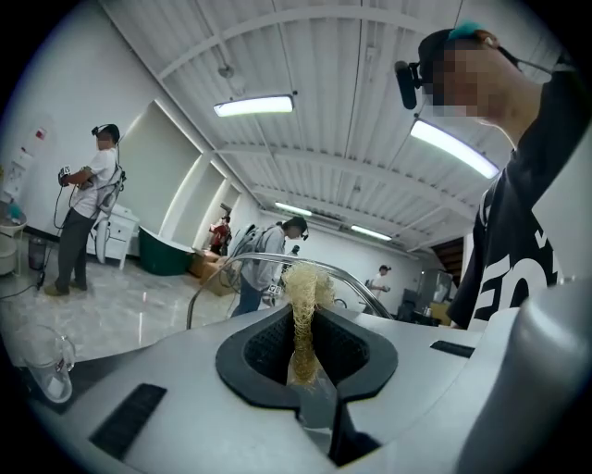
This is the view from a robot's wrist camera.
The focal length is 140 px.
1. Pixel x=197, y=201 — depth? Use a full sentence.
Pixel x=197, y=201 appears at a camera distance of 9.3 ft.
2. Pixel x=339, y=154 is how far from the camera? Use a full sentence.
In this image, the depth of pixel x=339, y=154 is roughly 6.7 ft.
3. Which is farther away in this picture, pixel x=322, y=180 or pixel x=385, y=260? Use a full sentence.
Of the two, pixel x=322, y=180 and pixel x=385, y=260, the farther is pixel x=385, y=260.
